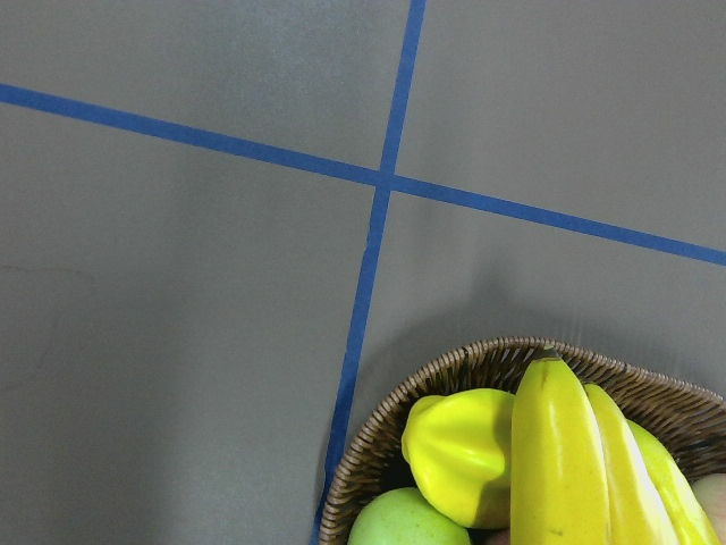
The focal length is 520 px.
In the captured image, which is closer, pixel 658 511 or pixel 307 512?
pixel 658 511

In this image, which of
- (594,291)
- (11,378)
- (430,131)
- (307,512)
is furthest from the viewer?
(594,291)

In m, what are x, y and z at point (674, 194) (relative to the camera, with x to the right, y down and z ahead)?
(0.225, -0.055, 0.377)

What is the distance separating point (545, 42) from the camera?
1.174 ft

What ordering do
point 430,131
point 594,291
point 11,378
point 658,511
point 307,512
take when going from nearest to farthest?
point 658,511, point 11,378, point 307,512, point 430,131, point 594,291

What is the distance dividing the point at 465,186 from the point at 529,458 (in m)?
0.176

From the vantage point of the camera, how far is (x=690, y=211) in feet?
1.246

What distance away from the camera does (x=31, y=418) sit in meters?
0.285

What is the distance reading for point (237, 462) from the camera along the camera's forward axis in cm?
30.8

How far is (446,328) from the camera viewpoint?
33.8 centimetres

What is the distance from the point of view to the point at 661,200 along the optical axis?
37.5 centimetres

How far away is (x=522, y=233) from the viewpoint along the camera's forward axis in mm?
351

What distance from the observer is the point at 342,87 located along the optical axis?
327 mm

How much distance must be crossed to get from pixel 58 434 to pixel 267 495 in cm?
12.1

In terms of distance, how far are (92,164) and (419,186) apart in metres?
0.193

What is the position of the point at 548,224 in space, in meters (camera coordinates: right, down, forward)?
(0.126, -0.031, 0.355)

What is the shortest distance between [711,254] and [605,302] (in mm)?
96

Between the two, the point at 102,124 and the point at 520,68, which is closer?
the point at 102,124

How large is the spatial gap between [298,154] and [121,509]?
0.748ft

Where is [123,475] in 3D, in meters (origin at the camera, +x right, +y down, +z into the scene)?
(-0.135, 0.115, 0.294)

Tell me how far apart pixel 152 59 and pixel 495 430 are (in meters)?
0.282

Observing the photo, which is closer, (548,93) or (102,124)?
(102,124)

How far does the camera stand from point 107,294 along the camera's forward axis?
0.970 ft
